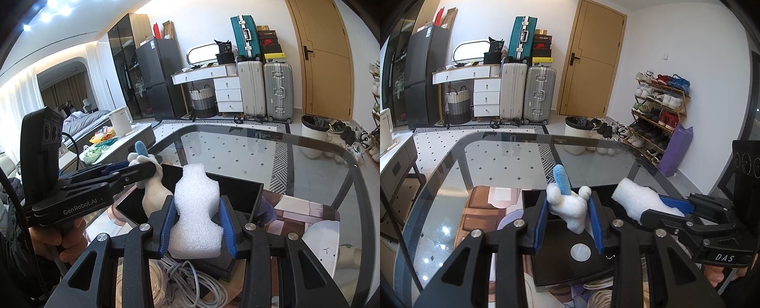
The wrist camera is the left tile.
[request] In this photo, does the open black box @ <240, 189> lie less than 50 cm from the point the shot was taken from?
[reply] yes
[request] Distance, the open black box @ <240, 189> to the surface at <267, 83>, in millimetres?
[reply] 1682 mm
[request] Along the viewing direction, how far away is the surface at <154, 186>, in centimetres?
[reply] 15.9 cm
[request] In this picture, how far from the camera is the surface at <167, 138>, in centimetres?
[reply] 57.1 cm
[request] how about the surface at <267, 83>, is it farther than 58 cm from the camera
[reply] yes
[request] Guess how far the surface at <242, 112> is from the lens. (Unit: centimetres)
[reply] 179.7 cm
